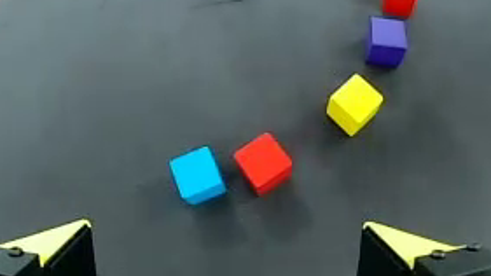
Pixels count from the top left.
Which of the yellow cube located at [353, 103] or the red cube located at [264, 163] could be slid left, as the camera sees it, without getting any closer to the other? the red cube
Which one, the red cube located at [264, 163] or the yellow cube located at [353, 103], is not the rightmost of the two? the red cube
